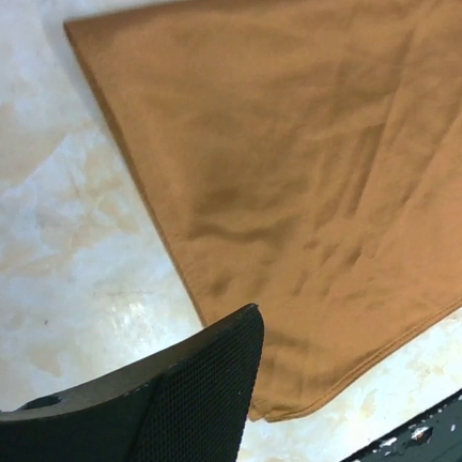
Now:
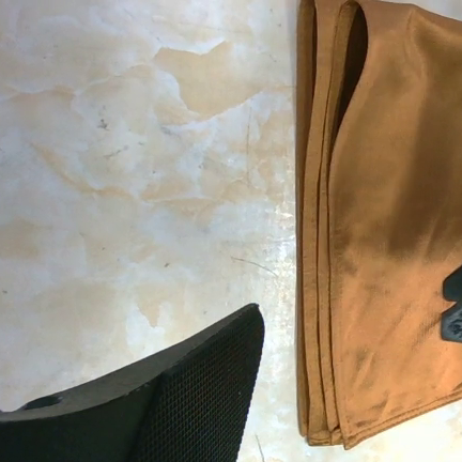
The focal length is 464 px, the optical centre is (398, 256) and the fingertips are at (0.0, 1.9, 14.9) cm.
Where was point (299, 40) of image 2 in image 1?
[84, 70]
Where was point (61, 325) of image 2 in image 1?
out of view
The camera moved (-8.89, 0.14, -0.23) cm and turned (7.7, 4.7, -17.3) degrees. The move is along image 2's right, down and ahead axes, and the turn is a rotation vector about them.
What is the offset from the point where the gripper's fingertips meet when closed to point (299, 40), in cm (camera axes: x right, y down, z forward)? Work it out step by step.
Same point in image 1: (84, 70)
Lens distortion: small
Corrected for the turn = (84, 70) rotated by (-7.7, -4.7, 17.3) degrees = (108, 42)
Parallax in x = 108 − 299 = -191 px
Pixels from centre = 108 − 398 = -290 px
Depth = (focal length × move right − pixels from centre × move ahead) ÷ parallax = (464 × (-8.89) − (-290) × (-0.23)) ÷ (-191) = (-4124.96 − 66.7) ÷ (-191) = -4191.66 ÷ (-191) = 21.9 cm
Right of the camera = (x − centre x) × depth ÷ focal length = (299 − 398) × 21.9 ÷ 464 = -4.7 cm
Down from the camera = (y − centre y) × depth ÷ focal length = (40 − 256) × 21.9 ÷ 464 = -10.2 cm
From the fingertips = (right, down, depth) − fingertips = (-4.7, -10.2, 21.9) − (0.0, 1.9, 14.9) = (-4.7, -12.1, 7.0) cm
Between the fingers? no
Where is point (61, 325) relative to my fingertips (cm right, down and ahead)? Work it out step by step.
Same point in image 1: out of view, so can't triangulate
Depth ≈ 18.5 cm
Right of the camera ≈ -13.6 cm
Down from the camera ≈ 2.8 cm
From the fingertips = (right, down, depth) − fingertips = (-13.6, 2.8, 18.5) − (0.0, 1.9, 14.9) = (-13.6, 0.9, 3.6) cm
Between the fingers? no
